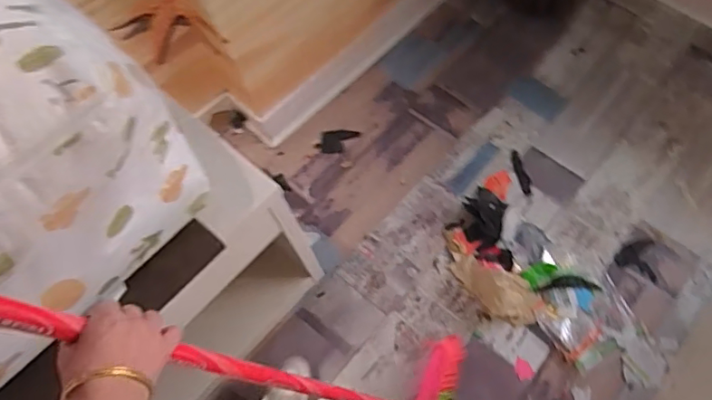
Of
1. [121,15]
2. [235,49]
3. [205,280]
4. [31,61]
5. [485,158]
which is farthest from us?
[485,158]

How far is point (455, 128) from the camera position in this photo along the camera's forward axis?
139.1 cm

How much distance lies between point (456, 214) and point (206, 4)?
0.717 metres

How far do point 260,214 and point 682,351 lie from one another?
3.061 feet

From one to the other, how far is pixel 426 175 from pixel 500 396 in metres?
0.556

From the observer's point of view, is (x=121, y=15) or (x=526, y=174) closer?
(x=121, y=15)

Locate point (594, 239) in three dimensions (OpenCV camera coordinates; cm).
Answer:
(58.0, 9.7, 122.9)

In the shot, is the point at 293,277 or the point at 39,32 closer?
the point at 39,32

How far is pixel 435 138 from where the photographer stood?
4.574 feet

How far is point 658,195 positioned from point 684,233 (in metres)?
0.113

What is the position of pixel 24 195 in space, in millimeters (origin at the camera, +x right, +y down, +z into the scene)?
(-343, -5, 630)

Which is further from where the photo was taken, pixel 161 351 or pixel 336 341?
pixel 336 341

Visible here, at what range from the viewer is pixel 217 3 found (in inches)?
43.19

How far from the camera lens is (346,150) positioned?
1.419 m

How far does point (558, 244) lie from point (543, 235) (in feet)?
0.140

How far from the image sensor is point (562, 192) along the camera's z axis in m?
1.298

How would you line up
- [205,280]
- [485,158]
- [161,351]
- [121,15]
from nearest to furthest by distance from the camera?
[161,351] → [205,280] → [121,15] → [485,158]

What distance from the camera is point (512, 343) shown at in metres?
1.168

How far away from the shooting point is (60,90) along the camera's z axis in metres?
0.631

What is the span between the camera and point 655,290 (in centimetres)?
116.9

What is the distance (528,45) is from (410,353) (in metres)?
0.909

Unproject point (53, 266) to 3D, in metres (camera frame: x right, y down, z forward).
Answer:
(-0.340, 0.076, 0.683)

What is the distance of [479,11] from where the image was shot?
1.527 metres
